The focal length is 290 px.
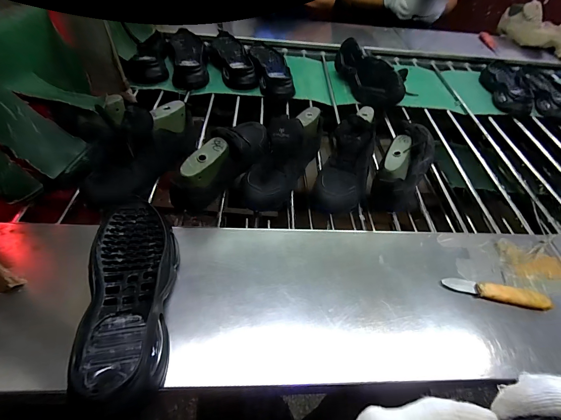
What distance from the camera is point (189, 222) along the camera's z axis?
800 mm

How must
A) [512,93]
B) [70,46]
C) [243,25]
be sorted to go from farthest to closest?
1. [243,25]
2. [512,93]
3. [70,46]

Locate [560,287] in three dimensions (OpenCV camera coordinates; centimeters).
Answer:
(45.7, 12.7, 47.0)

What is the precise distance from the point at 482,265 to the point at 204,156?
0.51 metres

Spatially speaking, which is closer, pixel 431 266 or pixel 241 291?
pixel 241 291

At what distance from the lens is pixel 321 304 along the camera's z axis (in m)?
0.42

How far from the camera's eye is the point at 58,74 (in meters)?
0.58

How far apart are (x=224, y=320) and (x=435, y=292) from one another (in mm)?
323

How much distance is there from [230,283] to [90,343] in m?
0.18

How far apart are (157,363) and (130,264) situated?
0.15 meters

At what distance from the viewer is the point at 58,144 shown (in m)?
0.52

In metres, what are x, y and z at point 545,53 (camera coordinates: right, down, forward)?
(1.050, -0.621, 1.143)

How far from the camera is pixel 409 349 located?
15.06 inches

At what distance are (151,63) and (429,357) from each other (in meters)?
0.92

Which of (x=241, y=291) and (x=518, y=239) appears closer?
(x=241, y=291)

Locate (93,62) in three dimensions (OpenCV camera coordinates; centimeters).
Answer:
(-41.6, -32.9, 64.3)

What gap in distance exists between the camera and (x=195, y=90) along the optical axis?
83.3 centimetres

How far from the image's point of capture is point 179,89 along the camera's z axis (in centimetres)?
82.3

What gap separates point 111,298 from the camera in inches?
14.76

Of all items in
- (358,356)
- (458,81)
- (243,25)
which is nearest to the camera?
(358,356)

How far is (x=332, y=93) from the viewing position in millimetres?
876

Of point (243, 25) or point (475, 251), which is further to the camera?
point (243, 25)

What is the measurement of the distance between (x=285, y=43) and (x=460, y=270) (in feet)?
3.03
